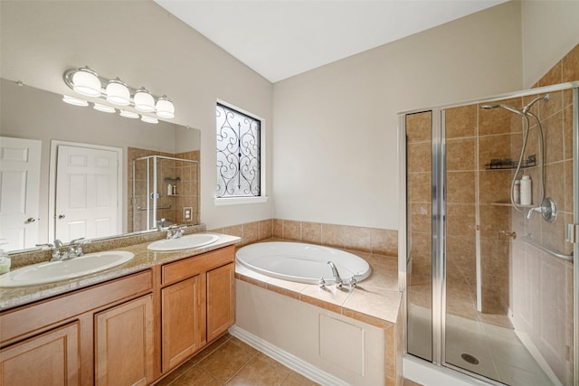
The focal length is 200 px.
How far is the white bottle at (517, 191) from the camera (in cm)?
135.4
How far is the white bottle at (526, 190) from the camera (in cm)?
133.0
